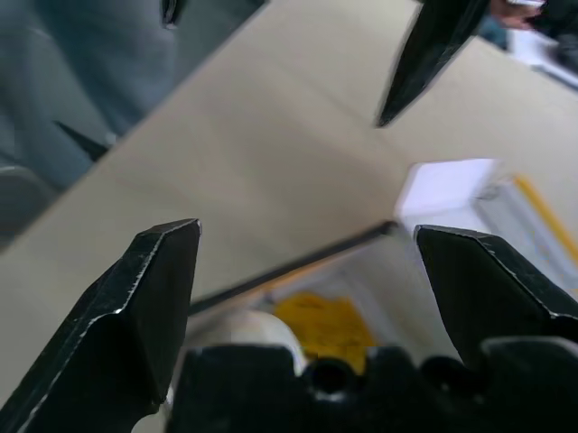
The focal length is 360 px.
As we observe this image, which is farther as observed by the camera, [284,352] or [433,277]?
[433,277]

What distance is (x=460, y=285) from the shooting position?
0.08 metres

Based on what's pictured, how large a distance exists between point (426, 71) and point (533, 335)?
0.10m

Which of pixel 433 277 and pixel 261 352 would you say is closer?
pixel 261 352

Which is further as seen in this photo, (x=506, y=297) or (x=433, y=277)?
(x=433, y=277)

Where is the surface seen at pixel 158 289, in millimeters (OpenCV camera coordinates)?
(-24, 14, 68)

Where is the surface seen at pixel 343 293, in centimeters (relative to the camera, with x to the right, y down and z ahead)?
(3.3, 4.3, 19.6)

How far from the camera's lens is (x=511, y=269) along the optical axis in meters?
0.06

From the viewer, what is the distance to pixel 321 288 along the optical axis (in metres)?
0.20

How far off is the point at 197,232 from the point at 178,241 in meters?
0.02

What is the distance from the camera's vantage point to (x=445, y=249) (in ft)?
0.28

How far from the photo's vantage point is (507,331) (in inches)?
2.53

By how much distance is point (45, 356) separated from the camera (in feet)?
0.17

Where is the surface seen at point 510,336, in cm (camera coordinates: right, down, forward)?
(4.1, 2.2, 6.4)

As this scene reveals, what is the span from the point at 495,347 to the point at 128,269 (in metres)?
0.06

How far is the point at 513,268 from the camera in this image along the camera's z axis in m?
0.07

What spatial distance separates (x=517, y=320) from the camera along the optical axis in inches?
2.44

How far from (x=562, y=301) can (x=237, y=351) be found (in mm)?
54

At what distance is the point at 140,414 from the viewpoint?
0.211 ft
